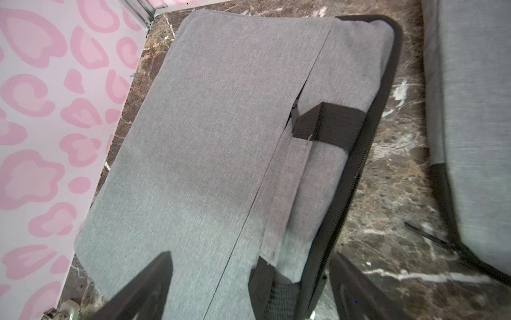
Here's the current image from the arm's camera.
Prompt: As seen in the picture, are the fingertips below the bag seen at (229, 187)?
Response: yes

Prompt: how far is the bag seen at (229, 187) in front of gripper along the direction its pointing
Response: 9.5cm

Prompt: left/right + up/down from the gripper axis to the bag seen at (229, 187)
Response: 2.1cm left and 2.2cm down

